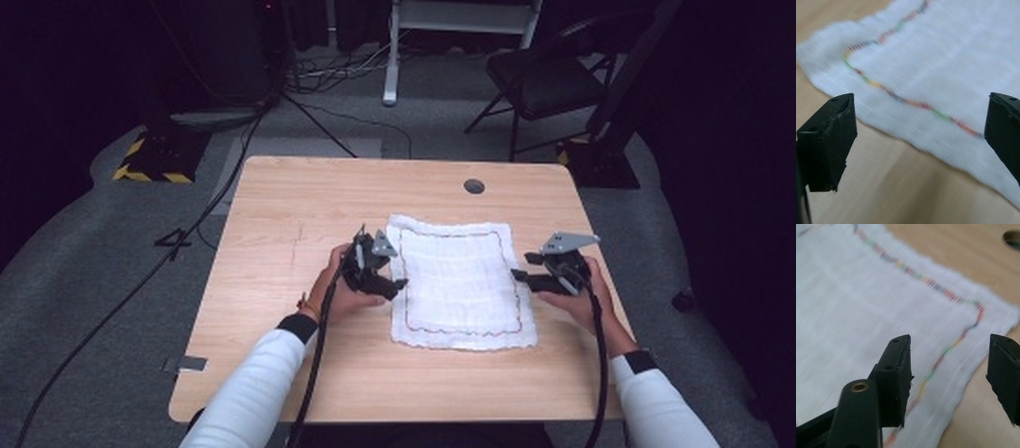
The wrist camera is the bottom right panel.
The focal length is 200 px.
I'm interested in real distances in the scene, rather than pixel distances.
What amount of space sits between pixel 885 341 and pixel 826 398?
0.06 metres

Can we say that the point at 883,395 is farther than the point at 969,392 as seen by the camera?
No

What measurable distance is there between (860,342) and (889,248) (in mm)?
125

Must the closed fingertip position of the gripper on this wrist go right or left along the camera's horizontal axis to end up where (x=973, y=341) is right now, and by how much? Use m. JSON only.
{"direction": "right", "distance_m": 0.035}

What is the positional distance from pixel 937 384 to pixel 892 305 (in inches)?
3.32

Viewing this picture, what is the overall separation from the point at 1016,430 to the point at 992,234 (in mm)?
238

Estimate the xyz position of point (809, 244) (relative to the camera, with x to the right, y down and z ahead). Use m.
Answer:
(-0.108, -0.102, 0.239)

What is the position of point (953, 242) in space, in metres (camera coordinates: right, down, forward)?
(0.056, -0.116, 0.245)

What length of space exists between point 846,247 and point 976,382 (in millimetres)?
199

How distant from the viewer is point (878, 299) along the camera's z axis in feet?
0.65

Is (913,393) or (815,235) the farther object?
(815,235)

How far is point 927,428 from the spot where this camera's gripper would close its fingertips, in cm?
6.3

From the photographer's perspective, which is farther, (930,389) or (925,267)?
(925,267)

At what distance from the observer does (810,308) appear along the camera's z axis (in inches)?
7.52

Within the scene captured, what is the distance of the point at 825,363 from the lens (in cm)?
16.3

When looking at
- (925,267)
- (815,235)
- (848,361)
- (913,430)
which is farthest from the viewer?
(815,235)

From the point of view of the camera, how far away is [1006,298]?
19.8cm

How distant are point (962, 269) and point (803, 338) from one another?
16.9 centimetres

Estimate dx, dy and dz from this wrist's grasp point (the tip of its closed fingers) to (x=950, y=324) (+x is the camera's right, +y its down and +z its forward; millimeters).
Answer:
(16, -17, 71)

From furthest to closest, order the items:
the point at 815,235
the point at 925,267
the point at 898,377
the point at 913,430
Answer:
the point at 815,235 > the point at 925,267 > the point at 913,430 > the point at 898,377

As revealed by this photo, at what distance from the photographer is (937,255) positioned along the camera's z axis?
0.23m

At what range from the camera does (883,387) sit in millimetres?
67

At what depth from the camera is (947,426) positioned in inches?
5.40

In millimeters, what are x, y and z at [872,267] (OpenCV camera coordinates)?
(-37, -72, 220)

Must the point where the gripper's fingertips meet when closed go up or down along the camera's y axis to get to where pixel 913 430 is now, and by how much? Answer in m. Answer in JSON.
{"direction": "down", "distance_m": 0.057}

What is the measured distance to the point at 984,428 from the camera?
135 mm

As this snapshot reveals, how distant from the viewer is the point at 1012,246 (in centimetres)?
24.8
